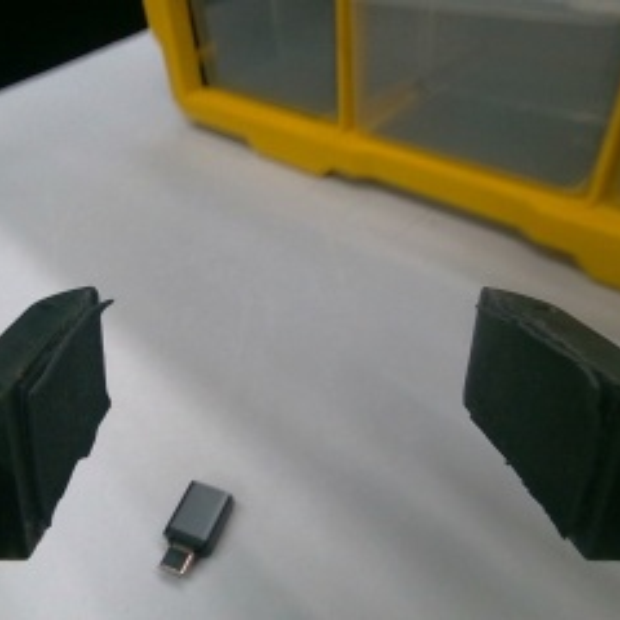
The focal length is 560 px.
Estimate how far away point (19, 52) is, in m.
0.712
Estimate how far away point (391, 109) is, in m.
0.261
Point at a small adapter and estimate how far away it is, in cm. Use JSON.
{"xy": [195, 525], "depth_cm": 16.1}
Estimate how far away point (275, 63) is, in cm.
30.2
